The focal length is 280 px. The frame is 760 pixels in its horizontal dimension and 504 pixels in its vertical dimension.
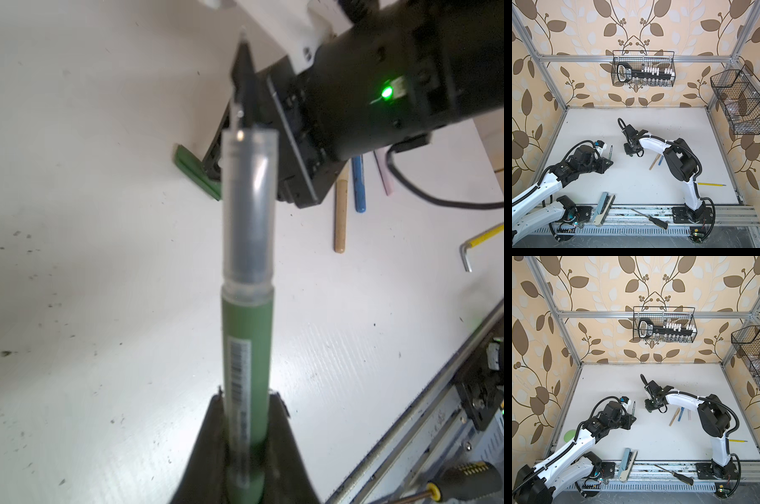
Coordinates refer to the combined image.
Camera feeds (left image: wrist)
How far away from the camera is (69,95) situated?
0.21 m

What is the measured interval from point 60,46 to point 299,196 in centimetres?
22.5

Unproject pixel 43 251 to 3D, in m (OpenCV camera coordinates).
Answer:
(-0.141, -0.001, 0.186)

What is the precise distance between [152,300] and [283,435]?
0.535ft

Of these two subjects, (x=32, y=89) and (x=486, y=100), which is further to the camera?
(x=32, y=89)

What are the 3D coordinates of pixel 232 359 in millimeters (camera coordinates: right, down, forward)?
(-5, 23, 65)

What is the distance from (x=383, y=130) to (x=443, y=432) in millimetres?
361

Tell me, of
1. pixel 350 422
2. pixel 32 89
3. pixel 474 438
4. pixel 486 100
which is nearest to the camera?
pixel 486 100

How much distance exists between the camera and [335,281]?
11.98 inches

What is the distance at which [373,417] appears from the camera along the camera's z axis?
0.29 metres

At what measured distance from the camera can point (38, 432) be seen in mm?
168

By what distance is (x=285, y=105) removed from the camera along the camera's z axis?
0.13 m

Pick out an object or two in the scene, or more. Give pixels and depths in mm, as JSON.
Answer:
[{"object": "green pen", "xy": [244, 349], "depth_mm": 63}]

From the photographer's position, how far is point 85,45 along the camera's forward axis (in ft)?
0.74

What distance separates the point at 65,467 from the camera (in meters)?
0.17

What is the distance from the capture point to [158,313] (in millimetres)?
213

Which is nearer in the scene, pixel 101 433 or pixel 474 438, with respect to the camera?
pixel 101 433

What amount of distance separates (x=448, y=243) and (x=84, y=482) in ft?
1.61
